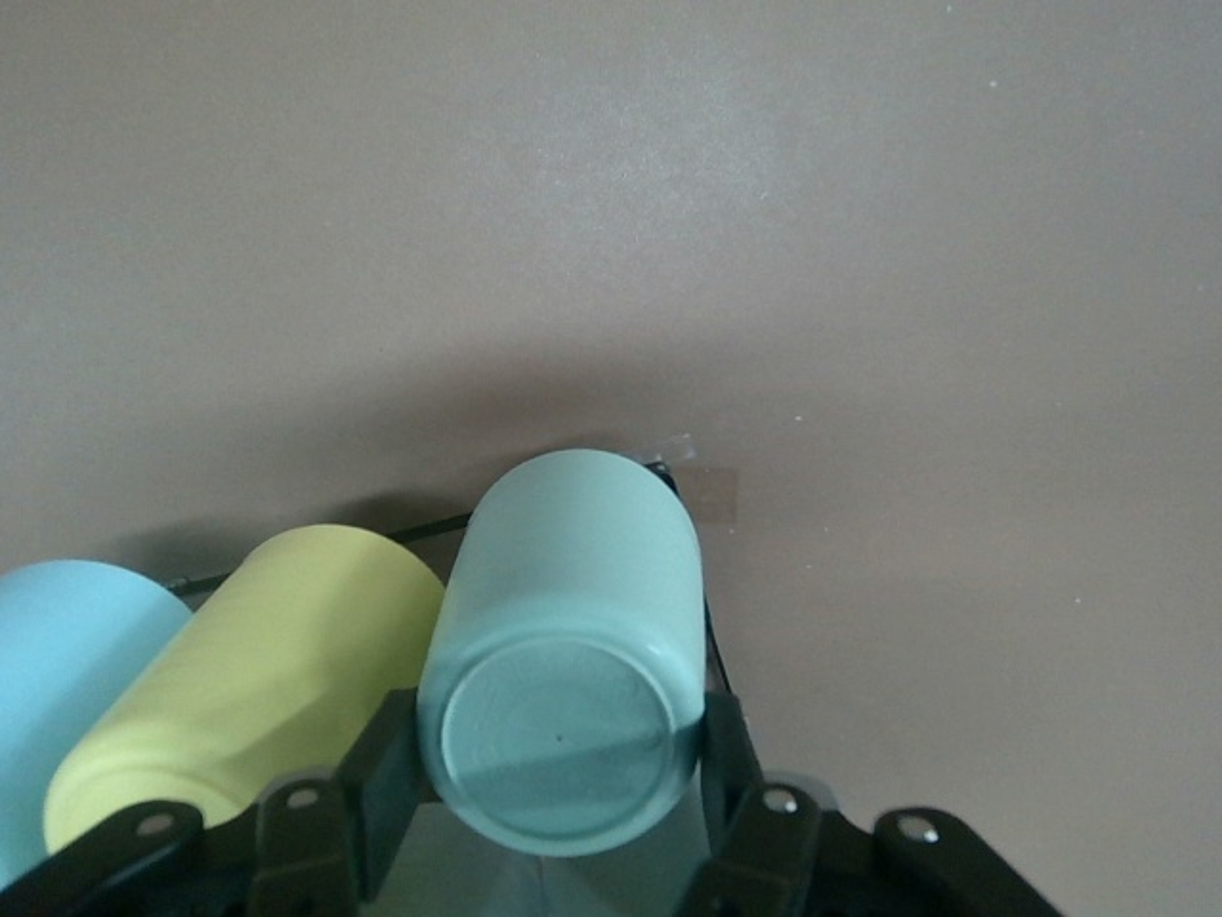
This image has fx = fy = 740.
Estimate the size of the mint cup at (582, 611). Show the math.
Physical size ≈ 9.9 cm
Edge pixels: (525, 848), (620, 458)
Size in pixels = √((620 - 525)² + (848 - 458)²) = 401 px
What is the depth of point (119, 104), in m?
0.25
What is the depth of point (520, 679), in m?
0.13
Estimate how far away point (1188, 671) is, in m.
0.33
